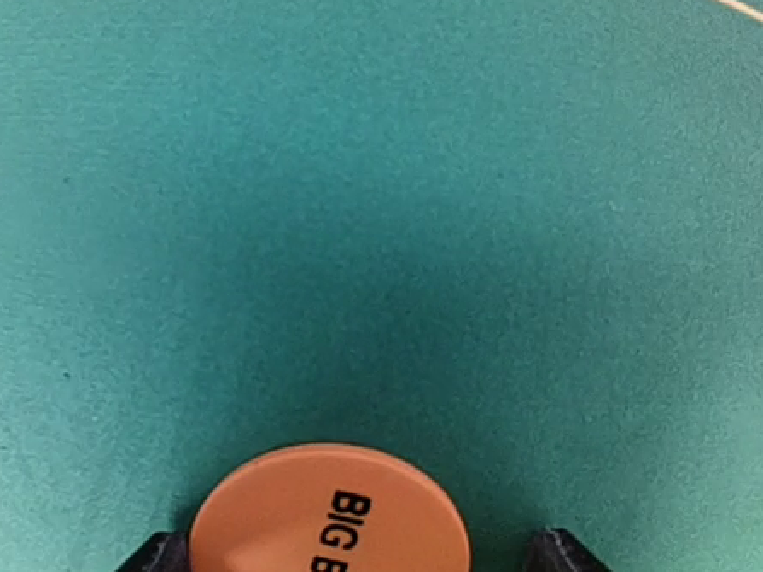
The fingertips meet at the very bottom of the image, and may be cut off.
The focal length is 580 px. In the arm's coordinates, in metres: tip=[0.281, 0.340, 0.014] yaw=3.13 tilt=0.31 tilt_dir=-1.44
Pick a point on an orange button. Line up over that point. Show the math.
Orange button: pixel (333, 559)
Where the gripper would land: (361, 567)
Gap right in the picture: about -0.004 m
Gap up in the picture: about 0.005 m
Picture right, in the arm's axes = (cos(yaw), sin(yaw)) = (cos(3.13), sin(3.13)) = (-1.000, 0.012)
Picture up, in the arm's axes = (-sin(yaw), cos(yaw)) = (-0.012, -1.000)
Move = gap right * picture right + gap up * picture up = -0.004 * (-1.000, 0.012) + 0.005 * (-0.012, -1.000) = (0.004, -0.005) m
Goal = tip + move = (0.281, 0.340) + (0.004, -0.005) = (0.285, 0.335) m
Length of the move = sqrt(0.004^2 + (-0.005)^2) = 0.006 m
Lined up to begin with (within 0.02 m)? 0.006 < 0.02, so yes
